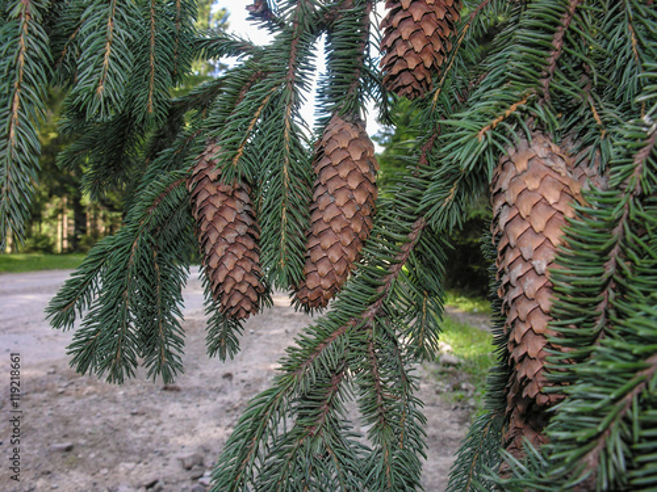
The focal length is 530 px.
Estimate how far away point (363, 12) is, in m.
0.283
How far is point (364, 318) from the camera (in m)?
0.269
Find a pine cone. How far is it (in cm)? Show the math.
Pixel: (526, 272)
Edge pixels: (518, 455), (534, 135)
Apparent size = sqrt((534 - 518)^2 + (455 - 135)^2) = 320 px
Real size ≈ 14.5 cm
Distance = focal length * real size / apparent size = 530 * 14.5 / 320 = 24.0 cm
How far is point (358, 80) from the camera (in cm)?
28.5
